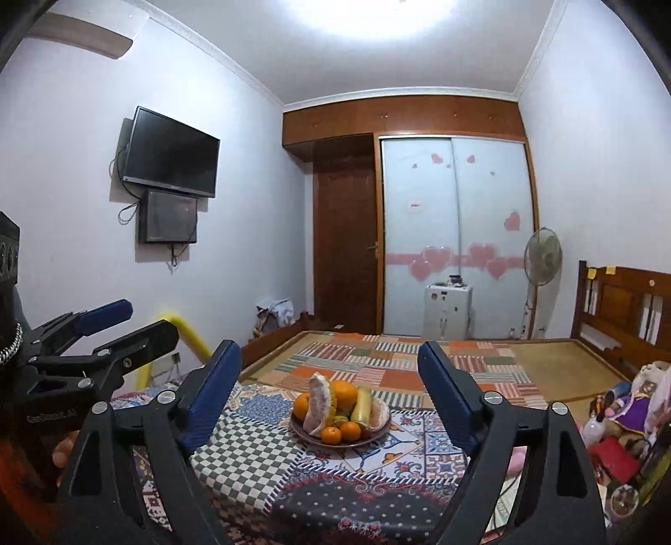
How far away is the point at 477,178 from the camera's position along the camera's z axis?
1.920 m

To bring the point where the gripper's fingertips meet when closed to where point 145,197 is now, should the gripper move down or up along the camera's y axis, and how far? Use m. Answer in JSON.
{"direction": "up", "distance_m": 0.464}

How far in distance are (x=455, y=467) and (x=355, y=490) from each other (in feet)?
0.538

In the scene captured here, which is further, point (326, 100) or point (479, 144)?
point (326, 100)

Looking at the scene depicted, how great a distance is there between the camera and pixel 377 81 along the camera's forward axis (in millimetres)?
1915

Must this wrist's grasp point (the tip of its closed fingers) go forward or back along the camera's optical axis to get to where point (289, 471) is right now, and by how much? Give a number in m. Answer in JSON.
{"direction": "forward", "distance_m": 0.184}

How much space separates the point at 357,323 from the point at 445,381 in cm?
297.5

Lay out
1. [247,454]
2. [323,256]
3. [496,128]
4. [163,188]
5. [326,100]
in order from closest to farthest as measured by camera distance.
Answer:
1. [247,454]
2. [163,188]
3. [496,128]
4. [326,100]
5. [323,256]

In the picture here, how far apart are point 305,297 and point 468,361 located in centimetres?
233.1

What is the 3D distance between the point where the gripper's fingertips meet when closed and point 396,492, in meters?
0.311

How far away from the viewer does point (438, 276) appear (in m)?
2.145

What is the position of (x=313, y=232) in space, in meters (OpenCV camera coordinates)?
(-0.172, -0.556, 3.143)

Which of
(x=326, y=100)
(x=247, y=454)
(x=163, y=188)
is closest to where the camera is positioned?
(x=247, y=454)

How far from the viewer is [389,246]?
229.2cm

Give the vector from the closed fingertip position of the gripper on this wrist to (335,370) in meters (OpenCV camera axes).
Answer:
(0.033, 0.373, 0.976)

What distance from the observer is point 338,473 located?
31.3 centimetres

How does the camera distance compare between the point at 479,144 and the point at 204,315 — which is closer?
the point at 204,315

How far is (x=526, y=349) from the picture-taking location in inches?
43.65

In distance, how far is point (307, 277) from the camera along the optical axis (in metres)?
3.220

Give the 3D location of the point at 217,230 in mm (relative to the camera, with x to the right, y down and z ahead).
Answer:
(-791, -340, 1721)

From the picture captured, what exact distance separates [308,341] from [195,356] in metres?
0.777

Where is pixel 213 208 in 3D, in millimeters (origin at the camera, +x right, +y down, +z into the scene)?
(-804, -490, 1665)

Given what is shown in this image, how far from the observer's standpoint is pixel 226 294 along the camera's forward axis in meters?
1.834

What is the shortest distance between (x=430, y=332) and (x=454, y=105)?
2.125 metres

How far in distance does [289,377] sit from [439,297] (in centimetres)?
130.3

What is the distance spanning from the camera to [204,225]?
1.594 m

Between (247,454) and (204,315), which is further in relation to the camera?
(204,315)
